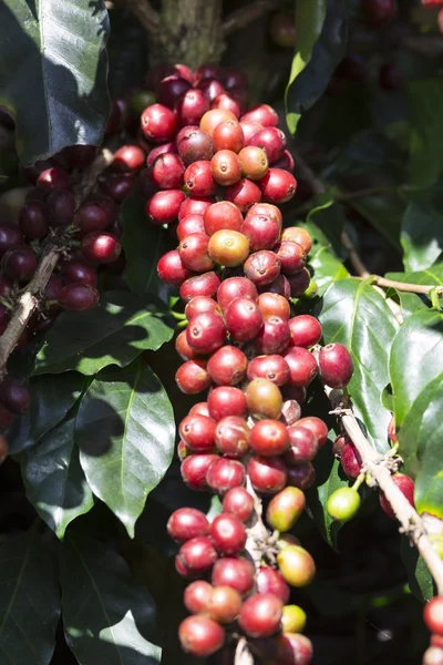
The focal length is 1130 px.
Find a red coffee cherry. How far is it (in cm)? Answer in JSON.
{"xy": [336, 365], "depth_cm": 37.9}
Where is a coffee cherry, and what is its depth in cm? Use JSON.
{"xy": [201, 635], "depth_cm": 32.1}
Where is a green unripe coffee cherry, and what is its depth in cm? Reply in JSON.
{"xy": [285, 509], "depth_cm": 35.0}
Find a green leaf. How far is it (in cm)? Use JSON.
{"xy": [124, 437], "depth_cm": 40.5}
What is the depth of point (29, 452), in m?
0.408
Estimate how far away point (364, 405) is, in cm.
40.9
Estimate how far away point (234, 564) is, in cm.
33.0
